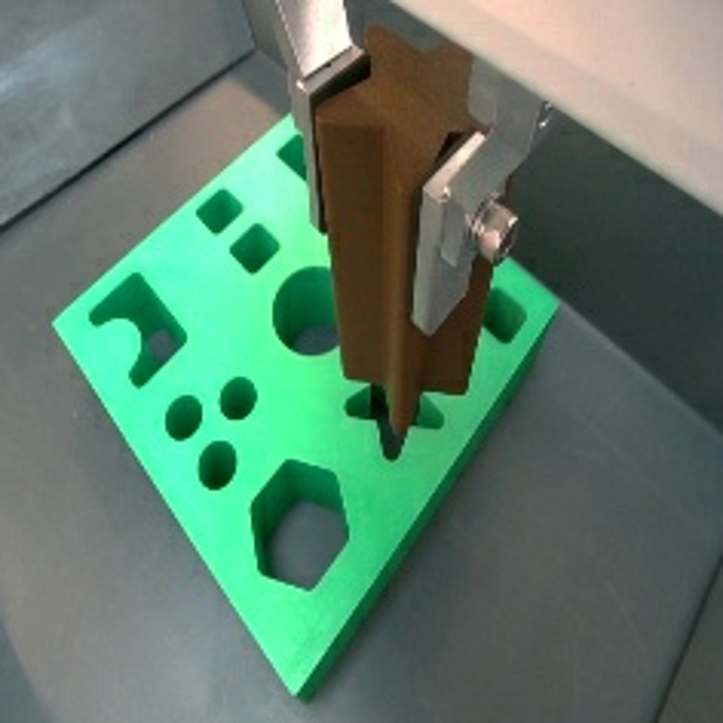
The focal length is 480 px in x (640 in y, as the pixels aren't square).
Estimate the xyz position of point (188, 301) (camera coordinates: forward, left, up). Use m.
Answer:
(0.307, 0.112, 0.029)

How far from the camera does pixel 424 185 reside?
0.365 ft

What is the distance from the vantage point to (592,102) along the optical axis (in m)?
0.071

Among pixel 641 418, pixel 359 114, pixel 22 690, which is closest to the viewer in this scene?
pixel 359 114

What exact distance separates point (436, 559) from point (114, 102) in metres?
0.406

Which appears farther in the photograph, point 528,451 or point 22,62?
point 22,62

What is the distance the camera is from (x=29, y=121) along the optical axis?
15.67 inches

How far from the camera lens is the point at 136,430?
10.64 inches

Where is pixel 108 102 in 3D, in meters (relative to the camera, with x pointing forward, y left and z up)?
(0.427, 0.230, 0.177)

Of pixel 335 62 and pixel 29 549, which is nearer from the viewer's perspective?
pixel 335 62

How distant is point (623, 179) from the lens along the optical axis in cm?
29.5

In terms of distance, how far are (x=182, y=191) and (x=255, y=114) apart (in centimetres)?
9.5

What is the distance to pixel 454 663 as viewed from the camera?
0.878 feet

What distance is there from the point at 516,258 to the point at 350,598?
0.806 feet

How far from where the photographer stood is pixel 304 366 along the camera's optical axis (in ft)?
0.944

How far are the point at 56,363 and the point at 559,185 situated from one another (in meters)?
0.371

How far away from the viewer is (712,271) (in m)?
0.283

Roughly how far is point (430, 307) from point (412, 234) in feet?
0.054

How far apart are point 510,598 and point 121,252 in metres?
0.347

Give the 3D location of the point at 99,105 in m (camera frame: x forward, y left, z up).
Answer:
(0.424, 0.237, 0.174)

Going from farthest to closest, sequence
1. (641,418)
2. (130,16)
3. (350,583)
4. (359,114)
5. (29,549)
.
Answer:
(130,16)
(641,418)
(29,549)
(350,583)
(359,114)

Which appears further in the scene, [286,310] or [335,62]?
[286,310]

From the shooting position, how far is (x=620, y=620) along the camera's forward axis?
277mm
